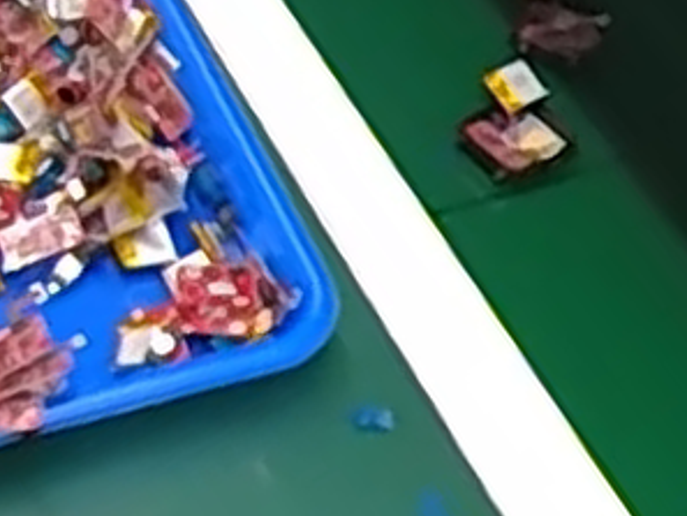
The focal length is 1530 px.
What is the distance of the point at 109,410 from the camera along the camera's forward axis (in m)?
0.508

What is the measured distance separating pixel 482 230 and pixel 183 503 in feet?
0.600

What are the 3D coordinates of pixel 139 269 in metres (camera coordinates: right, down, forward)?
(-0.075, 0.004, 0.565)

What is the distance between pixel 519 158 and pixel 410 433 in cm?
14.3

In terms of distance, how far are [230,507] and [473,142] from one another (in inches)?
7.62

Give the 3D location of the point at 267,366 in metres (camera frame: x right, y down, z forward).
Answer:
(-0.026, 0.037, 0.526)

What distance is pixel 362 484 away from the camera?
53.1 centimetres

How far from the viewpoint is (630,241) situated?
63.2 cm

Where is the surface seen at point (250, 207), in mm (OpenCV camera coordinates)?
(-36, -20, 598)

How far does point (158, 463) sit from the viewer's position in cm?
51.6

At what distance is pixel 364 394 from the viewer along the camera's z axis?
54.4 cm

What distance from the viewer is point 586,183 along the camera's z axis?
63.6cm

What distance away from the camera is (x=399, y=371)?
551 millimetres

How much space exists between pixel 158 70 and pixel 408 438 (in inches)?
7.02

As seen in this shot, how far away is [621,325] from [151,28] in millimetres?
222

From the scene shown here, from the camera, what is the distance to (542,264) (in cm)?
62.6

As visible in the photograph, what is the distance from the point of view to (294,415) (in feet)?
1.760

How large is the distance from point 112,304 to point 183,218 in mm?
46
